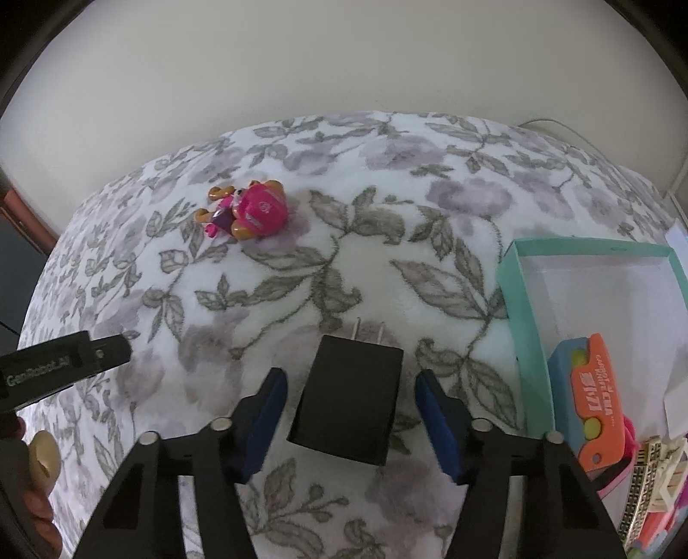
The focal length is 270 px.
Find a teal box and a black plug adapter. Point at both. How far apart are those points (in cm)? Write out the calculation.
Teal box: pixel (536, 389), depth ≈ 9.8 cm
Black plug adapter: pixel (345, 412), depth ≈ 10.1 cm
Difference across the image ≈ 9.1 cm
Depth difference = 10.1 − 9.8 = 0.3 cm
Straight-line distance = √(difference across the image² + depth difference²) = √(9.1² + 0.3²) = 9.1 cm
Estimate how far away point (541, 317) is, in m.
0.128
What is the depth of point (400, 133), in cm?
22.7
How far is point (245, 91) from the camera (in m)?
0.261
